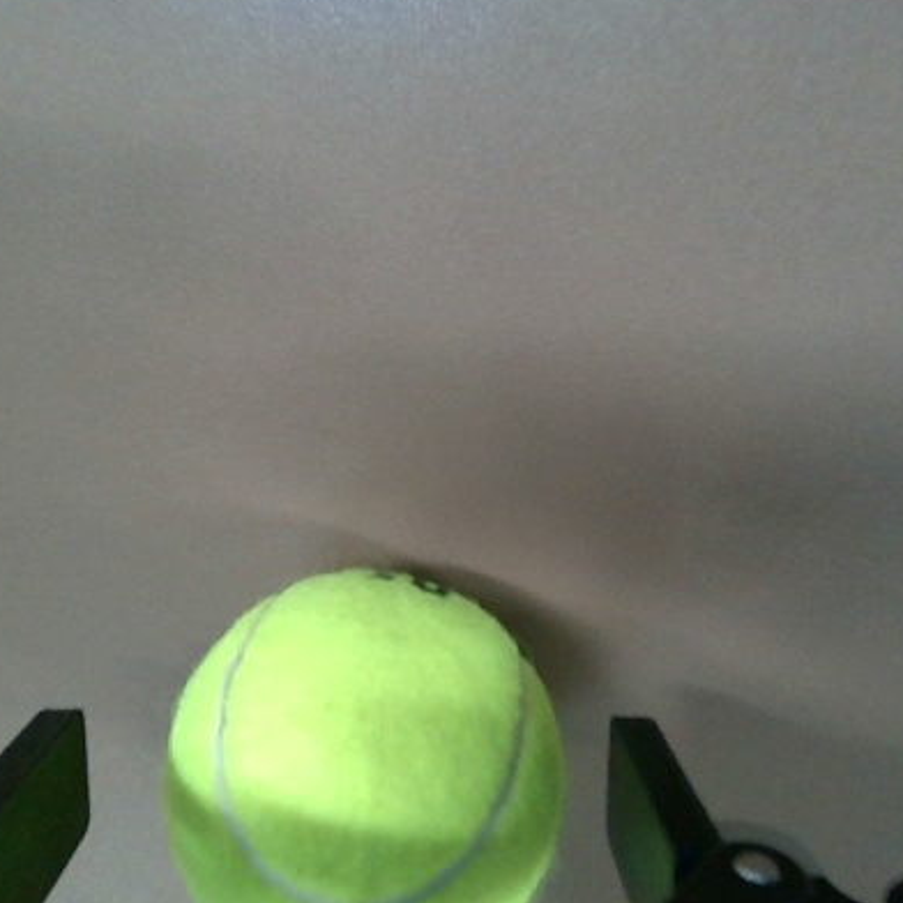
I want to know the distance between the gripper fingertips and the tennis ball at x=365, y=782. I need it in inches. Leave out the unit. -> 1.5
